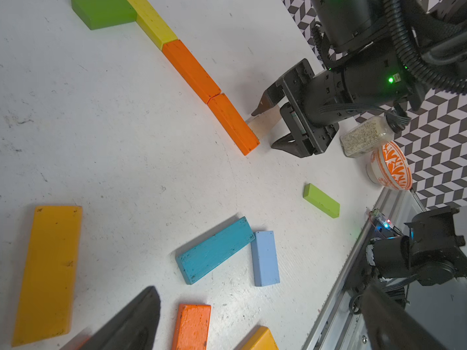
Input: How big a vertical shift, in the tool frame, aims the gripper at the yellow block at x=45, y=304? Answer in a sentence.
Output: In the wrist view, the vertical jog that puts the tool tip in line with the yellow block at x=45, y=304 is 6.9 cm down.
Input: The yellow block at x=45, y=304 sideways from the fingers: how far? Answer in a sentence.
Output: With respect to the gripper tips, the lateral displacement of the yellow block at x=45, y=304 is 14.9 cm to the left.
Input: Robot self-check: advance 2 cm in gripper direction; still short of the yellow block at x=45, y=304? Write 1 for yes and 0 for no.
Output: 1
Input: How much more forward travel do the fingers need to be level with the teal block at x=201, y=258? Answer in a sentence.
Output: Moving straight along its axis, the tool tip reaches the level of the teal block at x=201, y=258 after 10.2 cm.
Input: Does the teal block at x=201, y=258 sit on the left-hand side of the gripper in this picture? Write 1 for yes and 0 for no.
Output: 1
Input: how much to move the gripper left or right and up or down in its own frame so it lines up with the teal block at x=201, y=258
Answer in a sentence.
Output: Aligning the claw with the teal block at x=201, y=258 in the gripper frame takes 5.1 cm to the left and 9.9 cm down.
